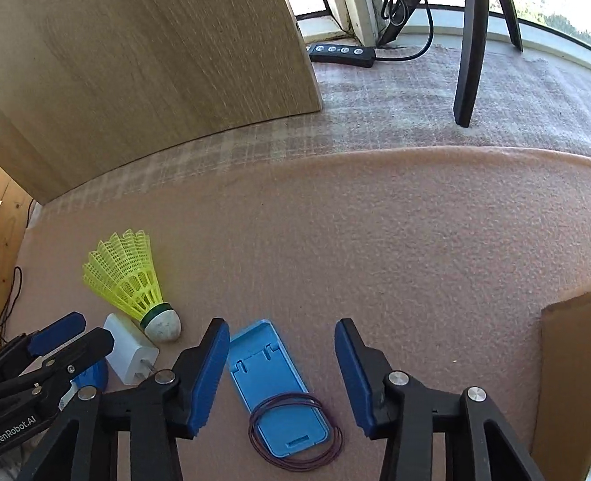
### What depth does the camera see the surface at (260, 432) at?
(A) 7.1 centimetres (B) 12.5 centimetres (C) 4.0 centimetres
(B) 12.5 centimetres

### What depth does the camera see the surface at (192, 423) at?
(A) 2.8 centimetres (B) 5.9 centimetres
(B) 5.9 centimetres

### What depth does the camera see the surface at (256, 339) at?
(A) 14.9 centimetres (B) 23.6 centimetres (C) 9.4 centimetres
(A) 14.9 centimetres

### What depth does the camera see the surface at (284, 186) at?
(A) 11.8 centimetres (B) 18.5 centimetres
(B) 18.5 centimetres

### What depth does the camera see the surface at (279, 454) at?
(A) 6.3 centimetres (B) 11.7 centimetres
(B) 11.7 centimetres

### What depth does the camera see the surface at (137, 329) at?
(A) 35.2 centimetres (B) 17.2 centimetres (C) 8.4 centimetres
(B) 17.2 centimetres

